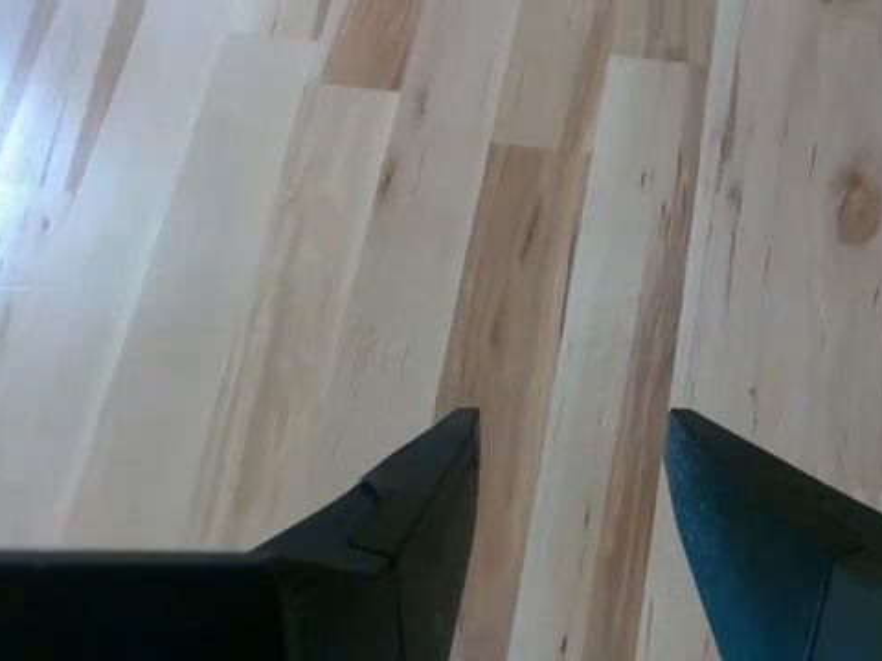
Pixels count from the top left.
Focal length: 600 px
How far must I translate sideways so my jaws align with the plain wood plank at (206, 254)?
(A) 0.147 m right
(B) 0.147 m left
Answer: (B)
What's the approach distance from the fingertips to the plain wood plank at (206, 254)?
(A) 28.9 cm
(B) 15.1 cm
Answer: (B)
